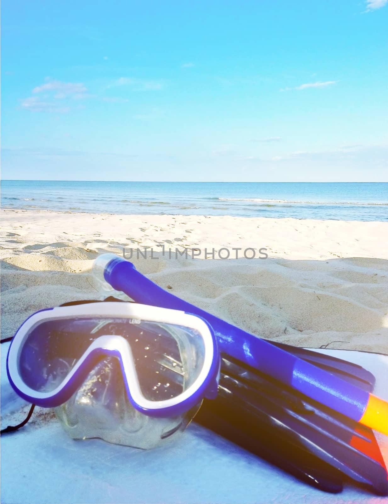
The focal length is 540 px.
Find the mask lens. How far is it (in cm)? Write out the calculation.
Location: (143, 337)
Opposite edges: (21, 349), (204, 357)
Size in the image = √((204 − 21)² + (357 − 349)²) = 183 px
Actual size ≈ 14.0 cm
Depth = focal length × actual size ÷ size in the image = 540 × 14.0 ÷ 183 = 41.3 cm
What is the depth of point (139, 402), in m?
0.39
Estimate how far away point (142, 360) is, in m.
0.41
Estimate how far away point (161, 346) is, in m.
0.41
